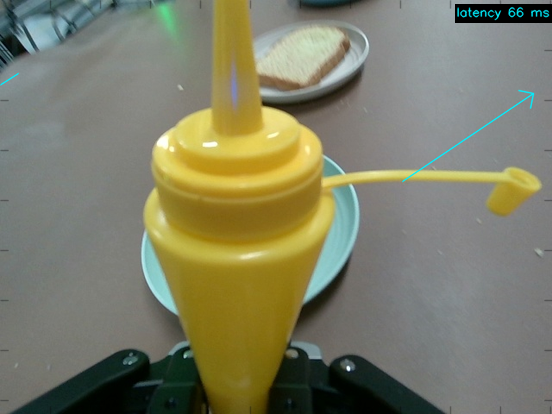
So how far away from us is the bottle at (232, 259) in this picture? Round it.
6 cm
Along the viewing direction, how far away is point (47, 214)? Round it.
41 cm
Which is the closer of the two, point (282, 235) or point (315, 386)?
point (282, 235)
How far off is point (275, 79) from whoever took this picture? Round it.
45 cm
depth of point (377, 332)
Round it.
24 cm
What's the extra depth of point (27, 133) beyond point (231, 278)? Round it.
49 cm
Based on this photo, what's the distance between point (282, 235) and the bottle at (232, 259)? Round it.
1 cm
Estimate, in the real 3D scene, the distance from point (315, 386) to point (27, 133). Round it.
65 cm
